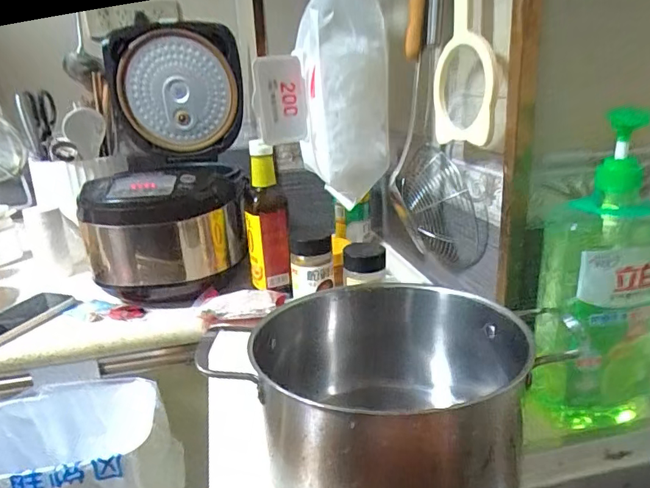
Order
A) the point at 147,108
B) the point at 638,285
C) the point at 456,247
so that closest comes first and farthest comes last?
the point at 638,285 → the point at 456,247 → the point at 147,108

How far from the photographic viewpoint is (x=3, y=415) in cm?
64.6

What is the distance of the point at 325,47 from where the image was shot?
517 millimetres

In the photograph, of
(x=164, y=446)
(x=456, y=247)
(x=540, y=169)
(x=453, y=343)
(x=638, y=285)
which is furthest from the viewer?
(x=164, y=446)

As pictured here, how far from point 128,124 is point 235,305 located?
40.4cm

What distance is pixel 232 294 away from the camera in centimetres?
67.4

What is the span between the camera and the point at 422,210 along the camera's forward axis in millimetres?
577

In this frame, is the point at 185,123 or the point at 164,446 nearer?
the point at 164,446

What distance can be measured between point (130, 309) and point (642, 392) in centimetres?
62.6

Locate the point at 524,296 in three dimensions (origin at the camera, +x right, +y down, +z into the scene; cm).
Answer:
(20.2, 5.3, 48.8)

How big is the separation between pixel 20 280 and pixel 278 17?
0.656 meters

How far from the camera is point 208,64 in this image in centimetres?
74.5

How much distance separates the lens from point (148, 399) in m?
0.681

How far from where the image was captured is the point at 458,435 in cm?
30.5

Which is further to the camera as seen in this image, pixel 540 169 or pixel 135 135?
pixel 135 135

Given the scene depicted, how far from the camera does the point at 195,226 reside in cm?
67.4

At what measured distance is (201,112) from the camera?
81.0 centimetres

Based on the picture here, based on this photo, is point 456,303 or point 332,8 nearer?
point 332,8

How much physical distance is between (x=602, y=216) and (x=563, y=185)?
5.6 cm

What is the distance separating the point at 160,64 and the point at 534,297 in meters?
0.631

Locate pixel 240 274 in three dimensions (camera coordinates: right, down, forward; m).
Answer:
(-0.132, 0.047, 0.752)

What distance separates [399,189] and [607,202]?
8.65 inches

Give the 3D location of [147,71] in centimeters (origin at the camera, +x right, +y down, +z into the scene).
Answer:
(-28.0, -27.2, 76.3)
